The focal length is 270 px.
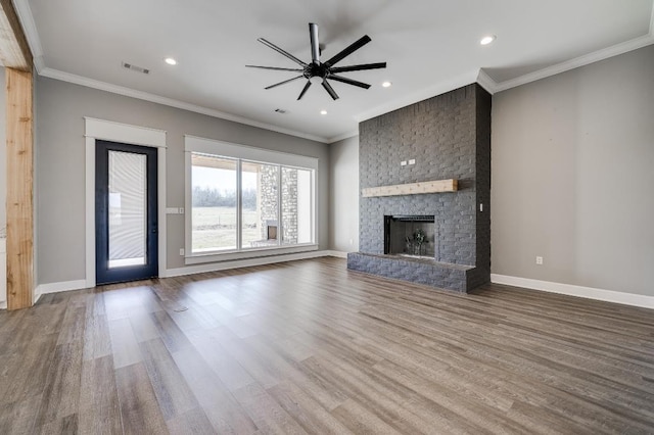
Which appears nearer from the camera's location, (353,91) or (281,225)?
(353,91)

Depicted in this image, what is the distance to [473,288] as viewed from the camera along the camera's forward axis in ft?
13.5

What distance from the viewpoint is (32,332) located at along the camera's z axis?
2646mm

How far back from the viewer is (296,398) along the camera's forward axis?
5.60 ft

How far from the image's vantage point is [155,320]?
297cm

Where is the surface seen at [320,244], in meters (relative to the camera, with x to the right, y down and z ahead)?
(-0.18, 0.75, 7.52)

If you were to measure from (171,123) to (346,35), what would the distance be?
3.66 m

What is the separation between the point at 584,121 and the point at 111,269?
751 cm

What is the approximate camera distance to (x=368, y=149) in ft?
19.2

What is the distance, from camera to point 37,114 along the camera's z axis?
3.88 metres

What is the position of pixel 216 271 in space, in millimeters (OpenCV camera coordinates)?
(-2263, 1095, 5535)

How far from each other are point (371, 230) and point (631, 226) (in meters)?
3.73

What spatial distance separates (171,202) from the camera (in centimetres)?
504

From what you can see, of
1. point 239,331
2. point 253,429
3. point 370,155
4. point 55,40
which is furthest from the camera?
point 370,155

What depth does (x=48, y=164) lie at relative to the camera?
13.1 ft

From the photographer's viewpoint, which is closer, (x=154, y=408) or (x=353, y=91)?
(x=154, y=408)

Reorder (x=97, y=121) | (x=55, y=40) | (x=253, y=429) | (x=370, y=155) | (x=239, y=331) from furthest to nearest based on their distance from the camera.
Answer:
1. (x=370, y=155)
2. (x=97, y=121)
3. (x=55, y=40)
4. (x=239, y=331)
5. (x=253, y=429)

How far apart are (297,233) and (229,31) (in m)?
4.88

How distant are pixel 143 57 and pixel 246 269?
394 centimetres

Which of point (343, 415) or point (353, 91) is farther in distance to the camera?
point (353, 91)

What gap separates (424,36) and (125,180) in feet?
16.5

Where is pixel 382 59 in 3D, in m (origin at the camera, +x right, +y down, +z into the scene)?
(0.77, -2.19, 3.76)

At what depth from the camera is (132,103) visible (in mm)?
4660
